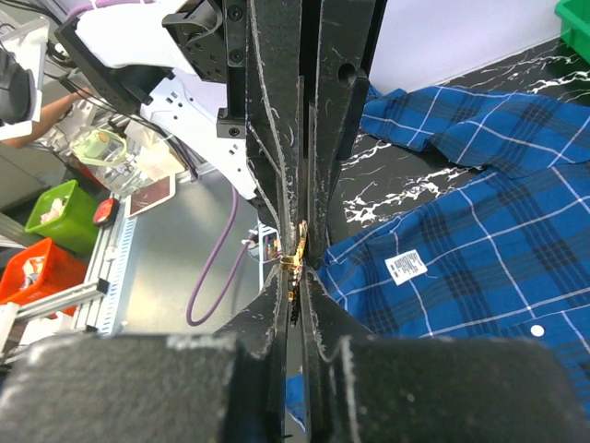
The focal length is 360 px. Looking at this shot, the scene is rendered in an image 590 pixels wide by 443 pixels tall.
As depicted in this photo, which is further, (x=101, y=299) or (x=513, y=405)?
(x=101, y=299)

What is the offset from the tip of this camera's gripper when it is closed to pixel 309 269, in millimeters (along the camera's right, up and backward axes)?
(6, 2, 9)

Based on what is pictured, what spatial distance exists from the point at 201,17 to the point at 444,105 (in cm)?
53.2

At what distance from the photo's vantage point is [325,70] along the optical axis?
0.472 feet

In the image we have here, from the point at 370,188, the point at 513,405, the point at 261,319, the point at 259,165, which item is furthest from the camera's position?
the point at 370,188

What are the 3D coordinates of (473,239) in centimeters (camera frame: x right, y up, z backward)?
(24.9, -2.0, -51.3)

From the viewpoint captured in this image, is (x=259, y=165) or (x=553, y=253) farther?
(x=553, y=253)

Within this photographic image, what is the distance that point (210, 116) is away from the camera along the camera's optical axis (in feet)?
1.64

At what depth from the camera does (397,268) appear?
0.54 metres

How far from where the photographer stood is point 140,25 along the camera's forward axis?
0.33 m

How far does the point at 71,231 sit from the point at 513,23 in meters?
2.26

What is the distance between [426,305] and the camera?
19.30 inches

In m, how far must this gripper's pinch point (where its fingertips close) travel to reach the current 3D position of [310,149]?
0.05

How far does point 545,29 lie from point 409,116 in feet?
1.02

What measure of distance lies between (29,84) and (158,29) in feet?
1.44

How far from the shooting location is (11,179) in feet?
9.04

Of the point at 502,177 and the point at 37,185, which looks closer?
the point at 502,177

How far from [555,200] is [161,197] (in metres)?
0.79

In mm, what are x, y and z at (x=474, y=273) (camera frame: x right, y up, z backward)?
(239, -65, -488)

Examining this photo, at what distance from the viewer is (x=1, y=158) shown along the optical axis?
2.65 meters

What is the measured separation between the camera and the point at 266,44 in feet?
0.46

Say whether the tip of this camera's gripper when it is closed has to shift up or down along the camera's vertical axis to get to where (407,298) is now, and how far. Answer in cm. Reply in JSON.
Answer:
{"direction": "down", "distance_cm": 8.4}

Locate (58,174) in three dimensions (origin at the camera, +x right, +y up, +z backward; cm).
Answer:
(-192.7, 40.5, -286.7)

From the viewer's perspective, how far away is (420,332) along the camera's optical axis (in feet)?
1.54

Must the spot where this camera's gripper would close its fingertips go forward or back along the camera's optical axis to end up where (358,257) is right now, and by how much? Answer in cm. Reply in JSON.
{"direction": "forward", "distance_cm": 37.9}

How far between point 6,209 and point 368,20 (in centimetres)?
359.2

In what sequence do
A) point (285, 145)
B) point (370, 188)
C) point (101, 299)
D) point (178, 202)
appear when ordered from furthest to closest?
point (178, 202), point (101, 299), point (370, 188), point (285, 145)
